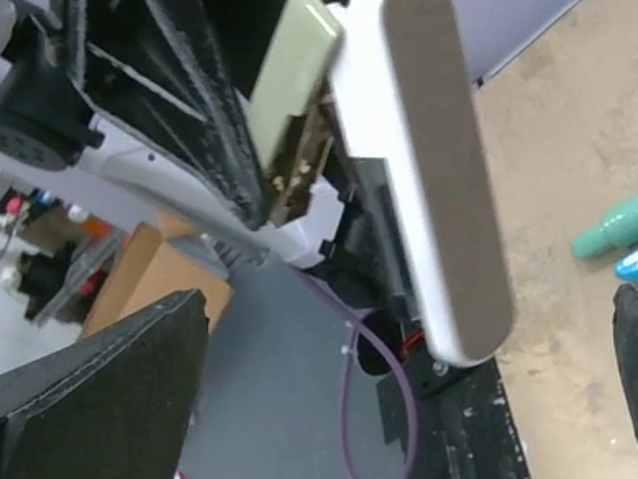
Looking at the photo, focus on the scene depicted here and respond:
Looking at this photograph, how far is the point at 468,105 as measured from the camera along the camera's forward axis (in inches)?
6.78

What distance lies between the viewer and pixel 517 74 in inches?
29.13

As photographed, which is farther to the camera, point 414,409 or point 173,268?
point 173,268

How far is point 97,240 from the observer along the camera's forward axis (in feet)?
5.650

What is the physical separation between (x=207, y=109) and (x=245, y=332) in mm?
733

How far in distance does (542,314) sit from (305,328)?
32.2cm

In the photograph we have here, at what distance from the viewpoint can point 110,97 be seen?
248 mm

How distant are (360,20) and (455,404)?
0.483 meters

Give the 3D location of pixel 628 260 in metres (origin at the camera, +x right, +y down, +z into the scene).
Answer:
(0.226, 0.015, 0.496)

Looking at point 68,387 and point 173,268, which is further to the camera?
point 173,268

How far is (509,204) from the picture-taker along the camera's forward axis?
0.663 metres

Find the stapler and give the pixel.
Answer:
(399,158)

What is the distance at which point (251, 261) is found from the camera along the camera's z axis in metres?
1.004

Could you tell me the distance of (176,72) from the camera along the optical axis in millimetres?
229

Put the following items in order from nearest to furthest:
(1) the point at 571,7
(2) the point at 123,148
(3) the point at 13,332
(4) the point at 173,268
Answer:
(2) the point at 123,148 < (1) the point at 571,7 < (4) the point at 173,268 < (3) the point at 13,332

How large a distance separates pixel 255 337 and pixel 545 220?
16.82 inches

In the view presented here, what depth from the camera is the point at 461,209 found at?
173 mm

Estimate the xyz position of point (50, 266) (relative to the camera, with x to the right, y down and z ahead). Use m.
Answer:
(-0.626, 0.062, 1.777)
